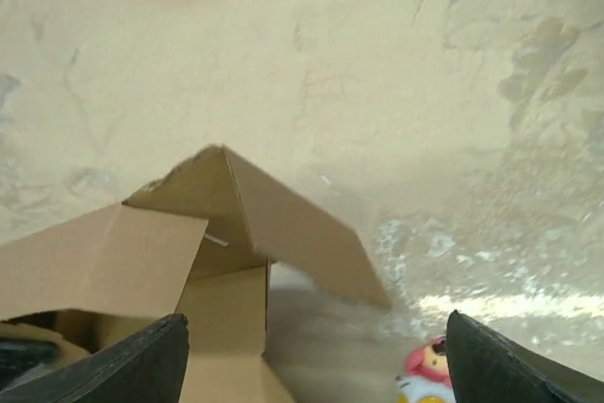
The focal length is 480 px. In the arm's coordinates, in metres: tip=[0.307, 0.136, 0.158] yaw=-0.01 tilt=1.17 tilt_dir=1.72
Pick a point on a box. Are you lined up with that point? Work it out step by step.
Box: pixel (191, 243)
Spot straight below the gripper: (402, 357)
Gap right in the picture: about -0.059 m
Gap up in the picture: about 0.037 m
Picture right, in the arm's axes = (cos(yaw), sin(yaw)) = (cos(-0.01), sin(-0.01)) = (1.000, -0.010)
Picture up, in the arm's axes = (-sin(yaw), cos(yaw)) = (0.010, 1.000)
Move = gap right * picture right + gap up * picture up = -0.059 * (1.000, -0.010) + 0.037 * (0.010, 1.000) = (-0.059, 0.038) m
Target = tip + move = (0.307, 0.136) + (-0.059, 0.038) = (0.248, 0.174) m
Distance to move = sqrt((-0.059)^2 + 0.038^2) = 0.070 m
Lined up (within 0.02 m)? 0.070 >= 0.02, so no
